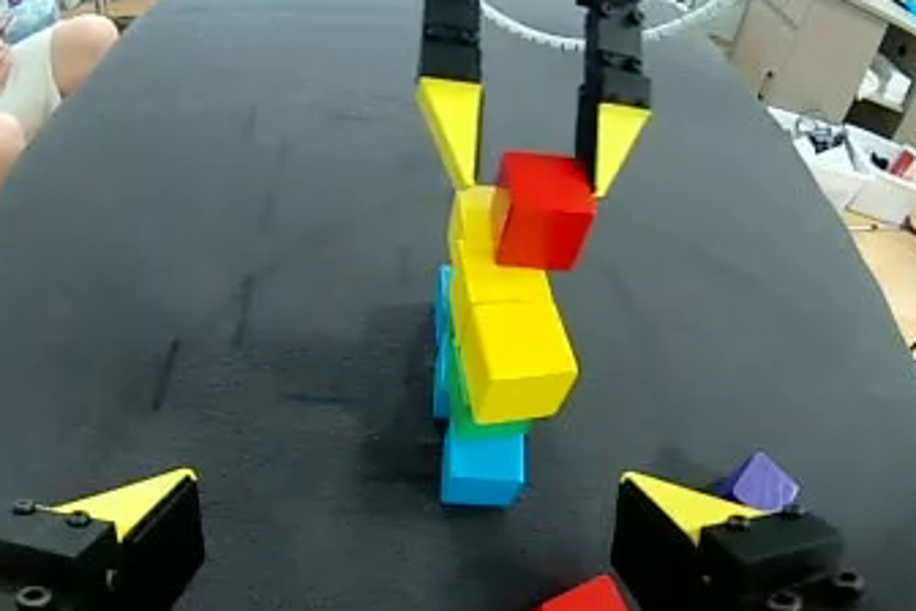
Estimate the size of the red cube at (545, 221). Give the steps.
True size ≈ 4.1 cm
Opposite edges: (545, 156), (545, 268)
Size in pixels = 268 - 156 = 112 px
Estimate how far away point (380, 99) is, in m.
0.440
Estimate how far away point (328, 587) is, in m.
0.205
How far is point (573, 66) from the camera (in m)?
0.513
